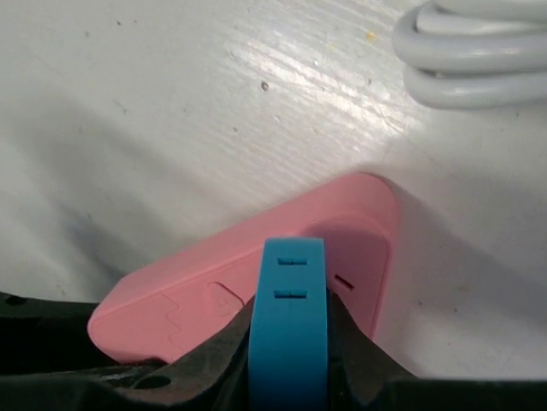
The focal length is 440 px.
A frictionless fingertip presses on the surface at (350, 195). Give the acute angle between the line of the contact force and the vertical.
approximately 81°
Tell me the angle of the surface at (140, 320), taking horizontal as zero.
approximately 13°
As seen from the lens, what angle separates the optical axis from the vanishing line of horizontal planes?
approximately 50°
